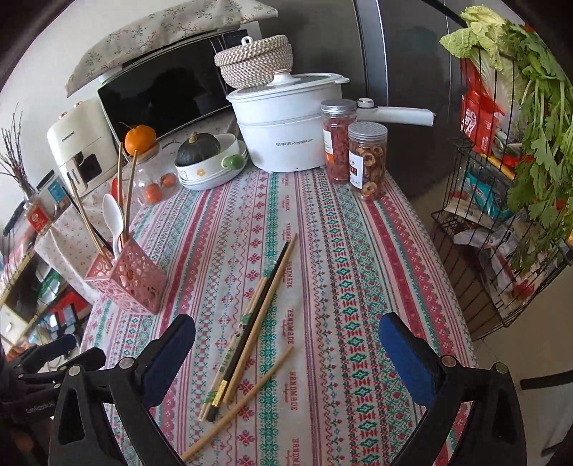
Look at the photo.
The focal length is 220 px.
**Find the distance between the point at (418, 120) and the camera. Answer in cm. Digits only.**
34.3

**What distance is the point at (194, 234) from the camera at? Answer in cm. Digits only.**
35.7

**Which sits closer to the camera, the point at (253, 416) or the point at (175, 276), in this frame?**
point at (253, 416)

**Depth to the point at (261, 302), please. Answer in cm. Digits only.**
25.1

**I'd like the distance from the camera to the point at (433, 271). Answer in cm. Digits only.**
22.8

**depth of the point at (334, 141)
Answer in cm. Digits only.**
31.4

